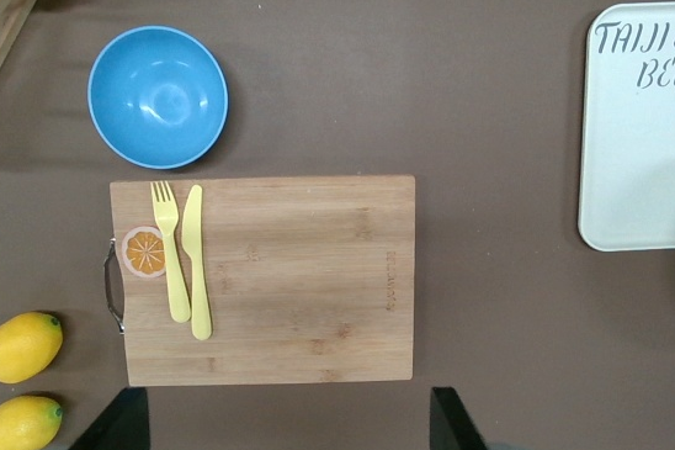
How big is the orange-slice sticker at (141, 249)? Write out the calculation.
Actual span ≈ 5.6 cm
Opposite edges: (139, 227), (145, 277)
Apparent span = √((145 - 139)² + (277 - 227)²) = 50 px
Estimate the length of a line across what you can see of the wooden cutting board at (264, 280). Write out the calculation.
Actual span ≈ 32.5 cm
Opposite edges: (124, 283), (413, 278)
Apparent span = √((413 - 124)² + (283 - 278)²) = 289 px
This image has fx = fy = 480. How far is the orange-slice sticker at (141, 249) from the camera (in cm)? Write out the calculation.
Distance from the camera = focal length · actual span / apparent span = 480 · 5.6 / 50 = 53.8 cm
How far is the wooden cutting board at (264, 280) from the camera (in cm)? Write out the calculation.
Distance from the camera = focal length · actual span / apparent span = 480 · 32.5 / 289 = 54.0 cm
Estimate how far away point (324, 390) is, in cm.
56.7
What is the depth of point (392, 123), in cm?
51.8
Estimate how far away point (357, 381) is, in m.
0.555
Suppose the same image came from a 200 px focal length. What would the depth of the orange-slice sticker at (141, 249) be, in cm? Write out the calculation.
Distance from the camera = focal length · actual span / apparent span = 200 · 5.6 / 50 = 22.4 cm
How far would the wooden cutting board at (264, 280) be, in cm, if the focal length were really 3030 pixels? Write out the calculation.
Distance from the camera = focal length · actual span / apparent span = 3030 · 32.5 / 289 = 340.7 cm
